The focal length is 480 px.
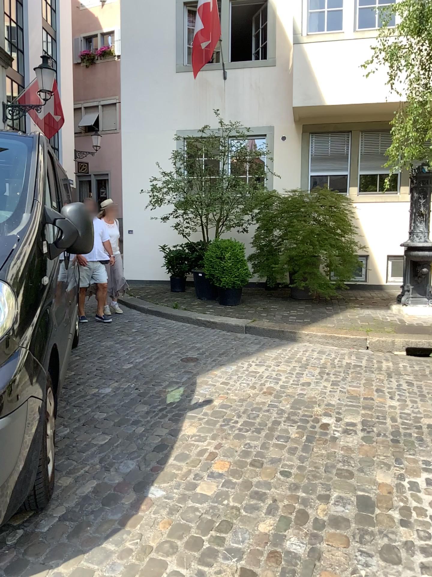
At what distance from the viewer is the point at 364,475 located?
8.54ft

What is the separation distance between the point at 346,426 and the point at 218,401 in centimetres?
98

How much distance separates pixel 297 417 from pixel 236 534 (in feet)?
4.62

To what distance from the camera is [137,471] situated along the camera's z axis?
2.61 meters

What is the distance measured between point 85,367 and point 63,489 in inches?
82.6

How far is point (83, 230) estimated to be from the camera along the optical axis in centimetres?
261

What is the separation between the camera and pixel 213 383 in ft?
13.6

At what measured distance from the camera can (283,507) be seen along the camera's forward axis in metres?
2.30

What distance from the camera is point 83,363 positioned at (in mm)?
4586

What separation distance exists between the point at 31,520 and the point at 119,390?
1726mm

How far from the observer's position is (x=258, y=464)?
8.89 feet

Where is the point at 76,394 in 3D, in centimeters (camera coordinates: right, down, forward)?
(-110, 84, 375)

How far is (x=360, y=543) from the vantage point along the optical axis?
2.04 metres

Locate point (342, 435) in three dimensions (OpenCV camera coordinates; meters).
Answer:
(0.81, 0.96, 3.11)

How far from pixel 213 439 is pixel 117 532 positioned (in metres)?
1.01

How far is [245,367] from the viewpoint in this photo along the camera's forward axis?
15.4ft

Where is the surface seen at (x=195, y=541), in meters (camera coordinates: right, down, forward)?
(-0.09, 1.08, 2.03)
